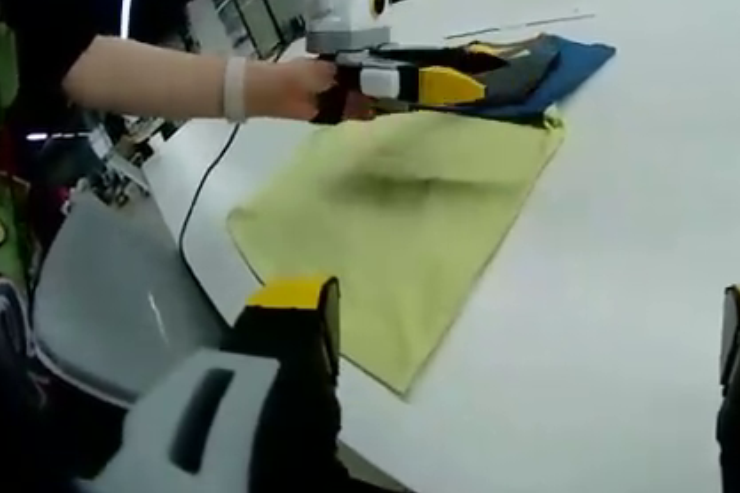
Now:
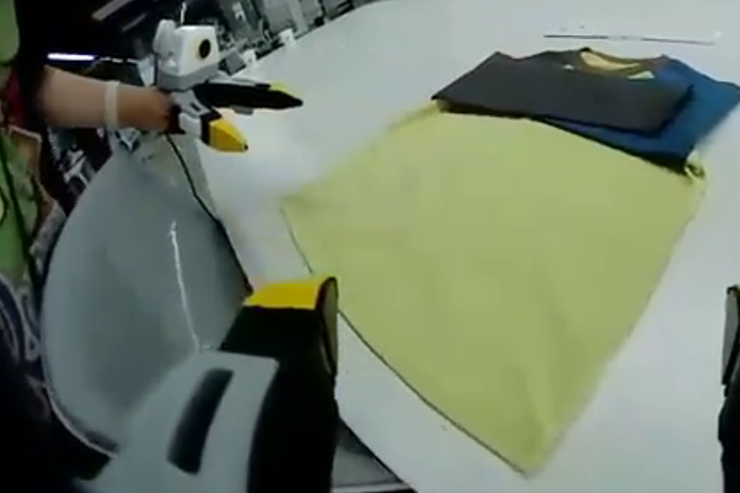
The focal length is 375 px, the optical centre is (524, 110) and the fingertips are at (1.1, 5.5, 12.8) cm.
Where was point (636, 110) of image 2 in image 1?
[507, 84]
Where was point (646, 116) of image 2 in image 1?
[515, 86]
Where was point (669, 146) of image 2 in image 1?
[532, 107]
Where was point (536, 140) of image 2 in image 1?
[421, 125]
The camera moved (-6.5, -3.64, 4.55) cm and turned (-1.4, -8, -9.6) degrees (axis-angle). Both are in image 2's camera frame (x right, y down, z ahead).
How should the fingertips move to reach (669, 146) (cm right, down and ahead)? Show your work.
In image 1: (532, 107)
Lens distortion: too large to triangulate
Depth by eye ≈ 29.4 cm
Right of the camera ≈ 12.1 cm
Down from the camera ≈ 3.0 cm
Offset = (right, down, depth) − fingertips = (12.1, 3.0, 29.4) − (1.1, 5.5, 12.8) = (11.0, -2.5, 16.6) cm
Would closing now pinch that exact spot? no
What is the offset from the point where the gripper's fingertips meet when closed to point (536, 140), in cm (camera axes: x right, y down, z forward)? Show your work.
In image 1: (421, 125)
Lens distortion: small
Corrected for the turn = (421, 125) rotated by (1.4, 8, 9.6) degrees = (475, 103)
Disparity in x = 475 − 536 = -61 px
Pixels from centre = 475 − 524 = -49 px
Depth = (focal length × move right − pixels from centre × move ahead) / disparity = (375 × (-6.5) − (-49) × 4.55) / (-61) = (-2437.5 − (-222.95)) / (-61) = -2214.55 / (-61) = 36.3 cm
Right of the camera = (x − centre x) × depth / focal length = (536 − 524) × 36.3 / 375 = 1.2 cm
Down from the camera = (y − centre y) × depth / focal length = (140 − 110) × 36.3 / 375 = 2.9 cm
Offset = (right, down, depth) − fingertips = (1.2, 2.9, 36.3) − (1.1, 5.5, 12.8) = (0.1, -2.6, 23.5) cm
Would closing now pinch that exact spot? no
